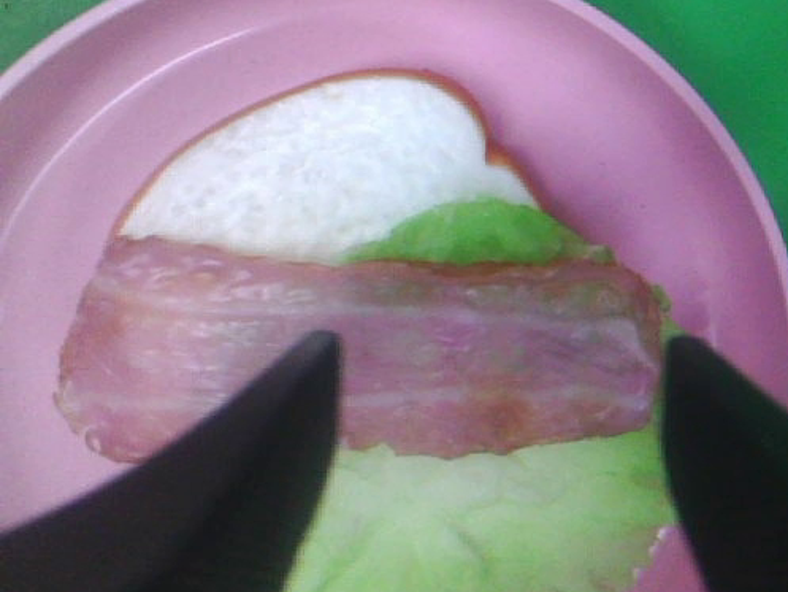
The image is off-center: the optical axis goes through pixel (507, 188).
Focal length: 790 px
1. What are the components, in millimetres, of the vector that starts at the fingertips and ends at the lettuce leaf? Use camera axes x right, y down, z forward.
(-7, 49, 64)
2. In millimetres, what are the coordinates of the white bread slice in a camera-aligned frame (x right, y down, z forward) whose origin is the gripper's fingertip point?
(-42, -35, 57)
